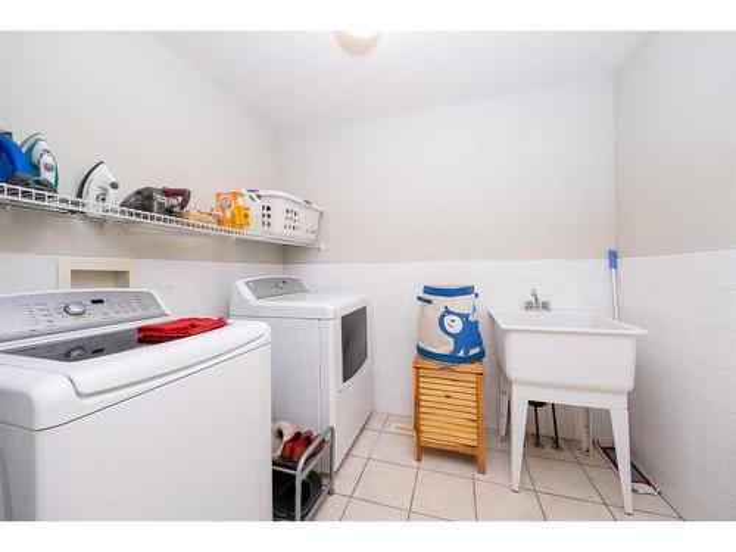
Q1. Depth of the laundry bag with cartoon face from the viewer?
[a] 1.29 m [b] 0.88 m [c] 0.60 m [d] 1.88 m
A1. d

Q2. Depth to the red cloth on washer, please.
[a] 0.72 m [b] 1.14 m
A2. b

Q3. how far past the white dryer at [314, 354] is the point at [588, 236], depth-wise
[a] 0.36 m [b] 0.74 m
A3. a

Q4. Can you tell me whether the point at [34, 68] or the white laundry basket is closer to the camera?
[a] the point at [34, 68] [b] the white laundry basket
A4. a

Q5. What is the true 3D distance from the laundry bag with cartoon face at [449, 324] to the white laundry basket at [283, 215]?
[a] 1.15 m [b] 1.87 m
A5. a

Q6. Is the point at [143, 376] nearer to the camera than the point at [733, 149], or the other way round?
[a] the point at [733, 149] [b] the point at [143, 376]
A6. b

